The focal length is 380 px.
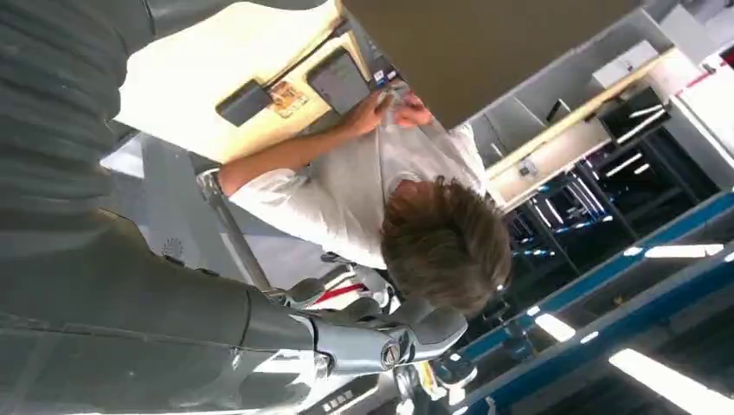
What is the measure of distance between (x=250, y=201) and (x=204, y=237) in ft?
2.969

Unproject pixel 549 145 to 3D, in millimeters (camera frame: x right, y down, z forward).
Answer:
(1259, -450, 2586)

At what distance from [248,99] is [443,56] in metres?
0.276

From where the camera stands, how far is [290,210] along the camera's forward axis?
647 mm

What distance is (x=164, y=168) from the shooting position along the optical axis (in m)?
1.464

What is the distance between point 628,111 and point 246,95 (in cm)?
276.1

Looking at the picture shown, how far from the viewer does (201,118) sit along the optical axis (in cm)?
49.8

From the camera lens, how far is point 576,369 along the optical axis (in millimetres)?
3568

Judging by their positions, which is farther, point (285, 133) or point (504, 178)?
point (504, 178)

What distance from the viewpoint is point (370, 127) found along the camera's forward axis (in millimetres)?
708

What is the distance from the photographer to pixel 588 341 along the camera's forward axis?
11.490ft

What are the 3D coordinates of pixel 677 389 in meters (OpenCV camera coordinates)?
(1.906, 1.105, 2.284)

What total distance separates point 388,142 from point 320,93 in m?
0.198

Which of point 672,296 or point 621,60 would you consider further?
point 672,296

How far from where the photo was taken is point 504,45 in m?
0.335

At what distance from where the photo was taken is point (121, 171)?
1.603 meters

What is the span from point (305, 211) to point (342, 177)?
0.106 metres

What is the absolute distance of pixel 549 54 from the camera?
12.67 inches

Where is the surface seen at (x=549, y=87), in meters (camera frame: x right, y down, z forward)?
(1.189, -0.804, 2.437)

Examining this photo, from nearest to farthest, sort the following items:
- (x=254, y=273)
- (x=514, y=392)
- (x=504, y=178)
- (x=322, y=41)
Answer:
(x=322, y=41)
(x=254, y=273)
(x=504, y=178)
(x=514, y=392)

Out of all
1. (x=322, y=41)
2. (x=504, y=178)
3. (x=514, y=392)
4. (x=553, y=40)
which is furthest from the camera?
(x=514, y=392)

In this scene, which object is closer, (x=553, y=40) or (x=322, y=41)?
(x=553, y=40)

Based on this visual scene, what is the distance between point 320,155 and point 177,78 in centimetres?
32.1
